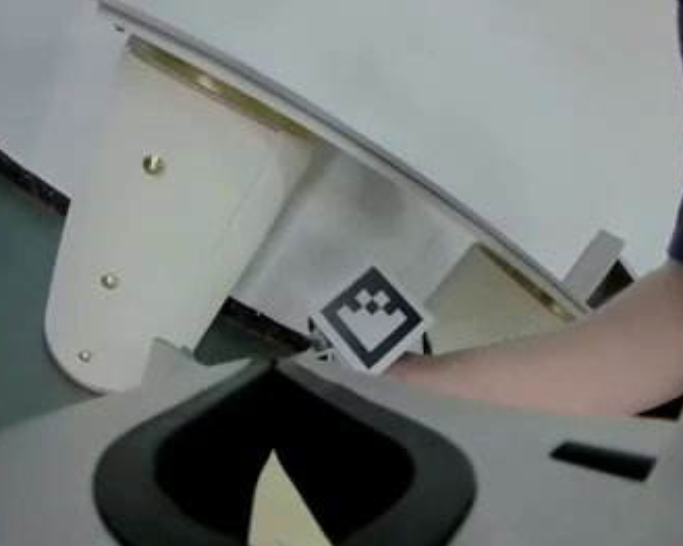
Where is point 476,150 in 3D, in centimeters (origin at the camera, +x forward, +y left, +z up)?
(89.7, -42.1, 35.3)

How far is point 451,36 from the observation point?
726mm

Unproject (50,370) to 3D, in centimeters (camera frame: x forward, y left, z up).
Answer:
(53.3, 64.2, -26.3)

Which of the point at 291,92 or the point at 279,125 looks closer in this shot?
the point at 291,92

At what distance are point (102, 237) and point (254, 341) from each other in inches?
29.48

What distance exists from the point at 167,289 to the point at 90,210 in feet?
0.598

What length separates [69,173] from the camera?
76.2 cm

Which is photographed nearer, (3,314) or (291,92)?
(291,92)

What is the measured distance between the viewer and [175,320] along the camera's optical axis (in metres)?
0.536

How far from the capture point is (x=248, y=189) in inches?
16.64

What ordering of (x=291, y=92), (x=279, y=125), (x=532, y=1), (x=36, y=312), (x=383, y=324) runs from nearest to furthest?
(x=383, y=324)
(x=291, y=92)
(x=279, y=125)
(x=36, y=312)
(x=532, y=1)

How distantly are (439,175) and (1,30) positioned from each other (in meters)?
1.591

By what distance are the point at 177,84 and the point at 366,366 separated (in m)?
0.369

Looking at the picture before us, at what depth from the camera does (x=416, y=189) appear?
1.327ft

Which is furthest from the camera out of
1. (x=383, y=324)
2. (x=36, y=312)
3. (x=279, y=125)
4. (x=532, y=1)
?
(x=532, y=1)

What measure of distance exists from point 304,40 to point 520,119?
0.694 m

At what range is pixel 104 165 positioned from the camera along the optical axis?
13.65 inches

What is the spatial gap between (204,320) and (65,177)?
0.775 meters

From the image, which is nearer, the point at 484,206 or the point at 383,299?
the point at 383,299

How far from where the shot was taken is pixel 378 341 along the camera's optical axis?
0.685 feet

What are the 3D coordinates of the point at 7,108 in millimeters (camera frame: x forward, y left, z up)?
(604, 1151, 532)

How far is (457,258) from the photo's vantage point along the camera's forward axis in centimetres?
108.2

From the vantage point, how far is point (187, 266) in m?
0.461
